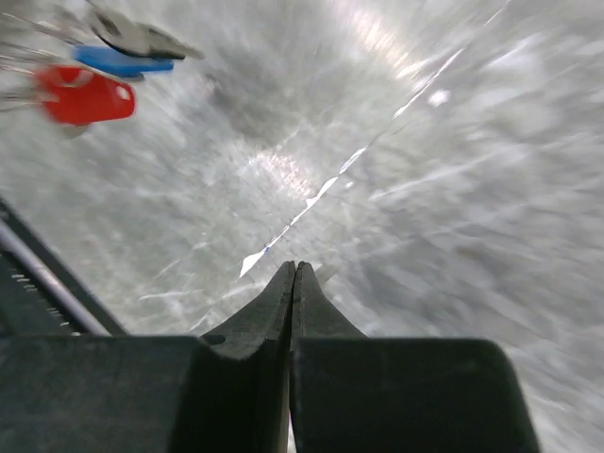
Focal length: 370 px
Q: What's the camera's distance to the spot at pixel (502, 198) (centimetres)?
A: 18.3 cm
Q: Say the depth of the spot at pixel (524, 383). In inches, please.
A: 7.9 in
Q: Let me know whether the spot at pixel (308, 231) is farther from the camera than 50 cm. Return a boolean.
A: false
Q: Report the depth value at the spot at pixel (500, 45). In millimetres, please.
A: 169 mm
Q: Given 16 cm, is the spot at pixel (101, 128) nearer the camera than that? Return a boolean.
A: false
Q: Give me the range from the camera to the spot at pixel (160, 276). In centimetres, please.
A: 25.1 cm
